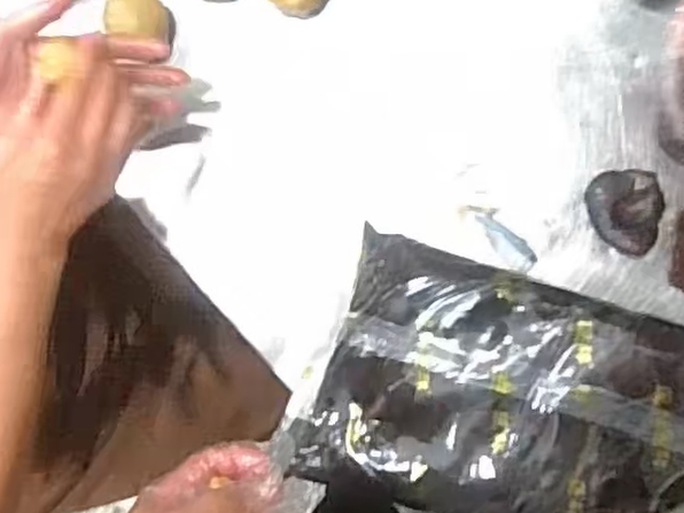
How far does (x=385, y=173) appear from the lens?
0.684 m

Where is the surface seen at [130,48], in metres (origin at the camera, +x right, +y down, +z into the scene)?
(-0.157, -0.155, 0.549)

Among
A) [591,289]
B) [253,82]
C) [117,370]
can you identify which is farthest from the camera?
[117,370]

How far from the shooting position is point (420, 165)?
67.6 centimetres

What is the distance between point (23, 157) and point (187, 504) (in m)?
0.252

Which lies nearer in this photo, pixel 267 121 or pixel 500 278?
pixel 500 278

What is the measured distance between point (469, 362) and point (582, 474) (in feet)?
0.361

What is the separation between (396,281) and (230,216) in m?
0.191

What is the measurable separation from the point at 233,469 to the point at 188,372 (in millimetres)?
274

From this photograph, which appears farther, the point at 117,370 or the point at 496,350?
the point at 117,370

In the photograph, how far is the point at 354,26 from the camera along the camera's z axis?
66.4 centimetres

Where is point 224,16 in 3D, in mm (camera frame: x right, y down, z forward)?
(-105, -214, 657)

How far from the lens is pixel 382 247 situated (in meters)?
0.597

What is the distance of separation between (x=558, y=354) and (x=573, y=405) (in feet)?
0.123

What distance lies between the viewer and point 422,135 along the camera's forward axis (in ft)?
2.205

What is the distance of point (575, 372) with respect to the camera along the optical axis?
0.541 meters

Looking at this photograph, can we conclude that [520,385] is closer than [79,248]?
Yes

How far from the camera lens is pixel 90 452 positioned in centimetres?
72.3

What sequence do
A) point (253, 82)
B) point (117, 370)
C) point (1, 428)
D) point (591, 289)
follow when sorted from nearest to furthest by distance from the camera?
point (1, 428), point (591, 289), point (253, 82), point (117, 370)

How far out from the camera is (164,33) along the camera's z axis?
0.644 metres

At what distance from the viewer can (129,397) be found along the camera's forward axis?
749 millimetres

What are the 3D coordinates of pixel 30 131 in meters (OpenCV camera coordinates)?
(-0.210, -0.085, 0.501)

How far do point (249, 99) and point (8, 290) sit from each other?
276 mm
